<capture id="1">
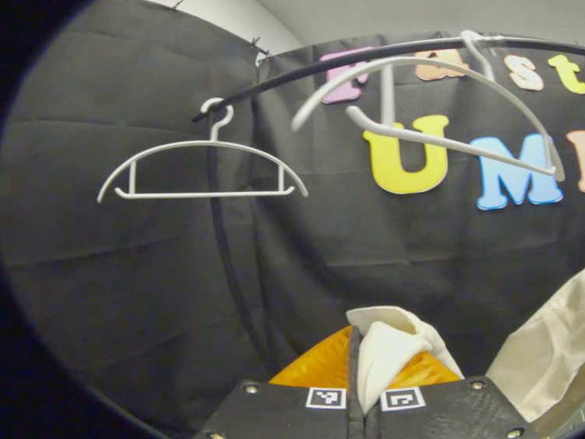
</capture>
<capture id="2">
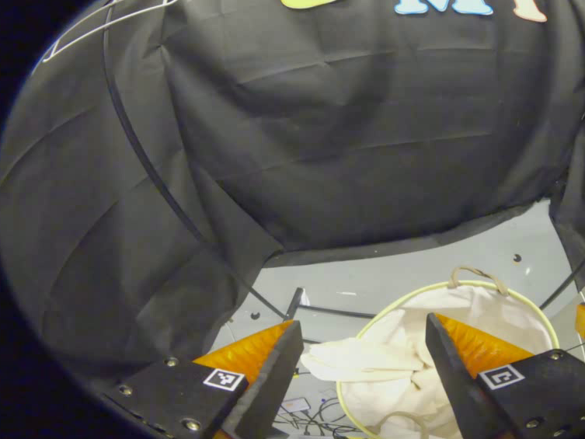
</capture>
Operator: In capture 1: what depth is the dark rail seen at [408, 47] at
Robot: 232 mm from the camera.
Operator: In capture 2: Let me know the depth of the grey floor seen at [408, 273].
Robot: 917 mm or so.
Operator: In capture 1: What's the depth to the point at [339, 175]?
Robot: Maybe 942 mm.
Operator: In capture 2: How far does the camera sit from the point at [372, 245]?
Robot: Its depth is about 1086 mm.
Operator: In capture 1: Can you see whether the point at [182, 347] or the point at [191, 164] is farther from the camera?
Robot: the point at [191, 164]
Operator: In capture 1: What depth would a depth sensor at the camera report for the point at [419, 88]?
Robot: Maybe 808 mm.
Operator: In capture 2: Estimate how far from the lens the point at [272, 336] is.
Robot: It's roughly 153 mm from the lens.
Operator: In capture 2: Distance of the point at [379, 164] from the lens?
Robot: I'd estimate 798 mm.
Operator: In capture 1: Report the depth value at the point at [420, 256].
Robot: 777 mm, roughly.
